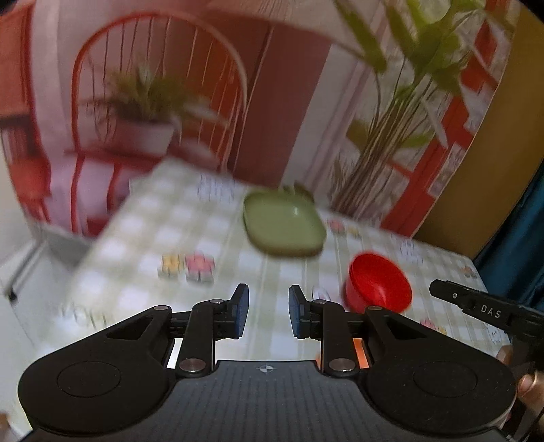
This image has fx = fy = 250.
depth at the point at (398, 384) (cm)	4.7
distance from the point at (356, 325) to the point at (229, 228) (cm)	32.6
straight-line distance the point at (252, 180) to the point at (398, 384) (cm)	54.0
more distant: the point at (317, 84) or the point at (252, 180)	point at (252, 180)
the point at (229, 228) camera distance (cm)	39.7
distance camera to the point at (278, 151) (cm)	50.3
the point at (277, 18) z distance from camera (cm)	30.8
